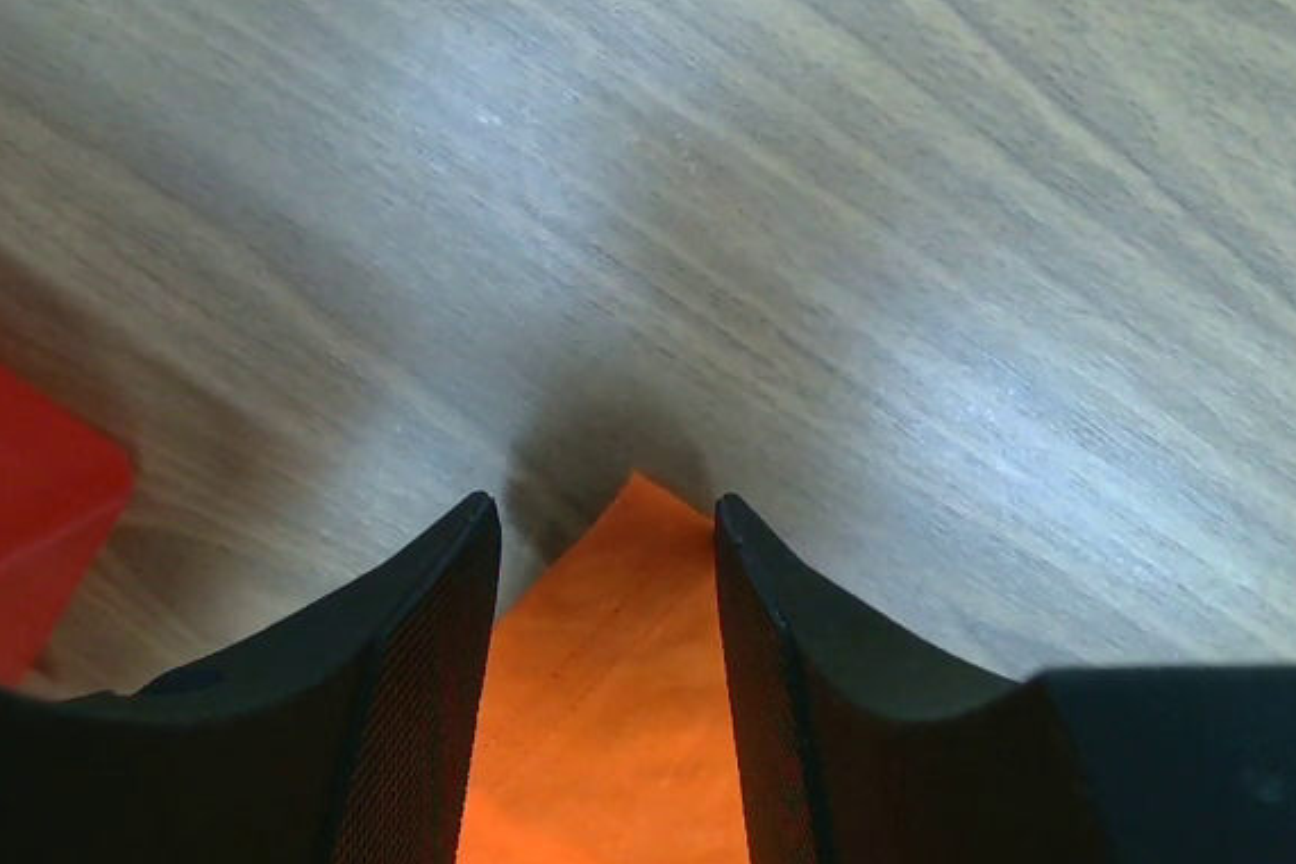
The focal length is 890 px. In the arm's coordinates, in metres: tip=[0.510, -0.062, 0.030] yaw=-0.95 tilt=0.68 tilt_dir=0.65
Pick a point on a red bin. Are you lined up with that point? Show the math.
Red bin: at (14, 486)
Going straight down, the gripper lands at: (604, 501)
Offset right in the image ≈ -0.088 m
Offset up in the image ≈ 0.010 m
Image right, in the arm's axes = (cos(yaw), sin(yaw)) = (cos(-0.95), sin(-0.95)) = (0.582, -0.813)
Image up, in the arm's axes = (-sin(yaw), cos(yaw)) = (0.813, 0.582)
Move = offset right × image right + offset up × image up = -0.088 × (0.582, -0.813) + 0.010 × (0.813, 0.582) = (-0.043, 0.077) m
Goal = tip + move = (0.510, -0.062) + (-0.043, 0.077) = (0.467, 0.015) m
Length of the move = √((-0.043)² + 0.077²) = 0.088 m
Lined up (within 0.02 m)? 0.088 ≥ 0.02, so no
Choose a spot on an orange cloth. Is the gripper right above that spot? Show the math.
Orange cloth: at (604, 819)
Going straight down, the gripper lands at: (604, 501)
Offset right in the image ≈ -0.001 m
Offset up in the image ≈ -0.065 m
Image right, in the arm's axes = (cos(yaw), sin(yaw)) = (cos(-0.95), sin(-0.95)) = (0.582, -0.813)
Image up, in the arm's axes = (-sin(yaw), cos(yaw)) = (0.813, 0.582)
Move = offset right × image right + offset up × image up = -0.001 × (0.582, -0.813) + (-0.065) × (0.813, 0.582) = (-0.053, -0.037) m
Goal = tip + move = (0.510, -0.062) + (-0.053, -0.037) = (0.457, -0.099) m
Length of the move = √((-0.053)² + (-0.037)²) = 0.065 m
Lined up (within 0.02 m)? 0.065 ≥ 0.02, so no
